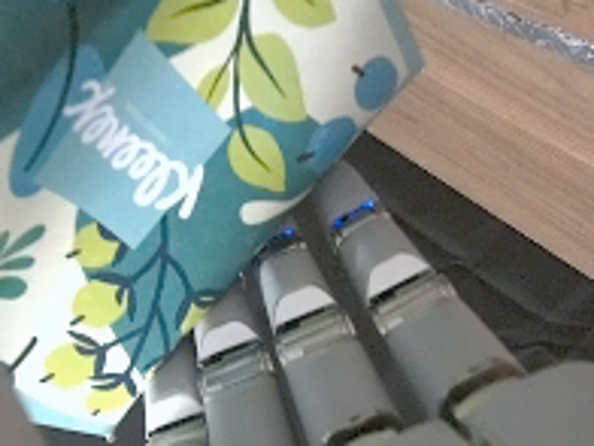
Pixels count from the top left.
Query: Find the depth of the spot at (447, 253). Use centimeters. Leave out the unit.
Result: 62.1
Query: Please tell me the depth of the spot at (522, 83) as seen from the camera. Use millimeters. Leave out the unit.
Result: 439
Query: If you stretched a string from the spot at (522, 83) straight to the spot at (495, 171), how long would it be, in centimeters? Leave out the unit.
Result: 13.9
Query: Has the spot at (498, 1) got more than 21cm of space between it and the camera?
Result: Yes.
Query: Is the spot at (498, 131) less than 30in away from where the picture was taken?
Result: Yes.
